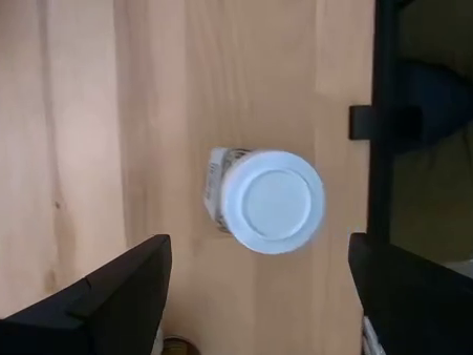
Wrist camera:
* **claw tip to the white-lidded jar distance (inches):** 1.6
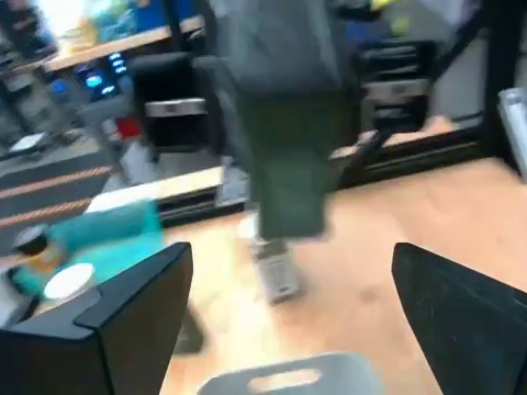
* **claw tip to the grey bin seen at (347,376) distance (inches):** 8.3
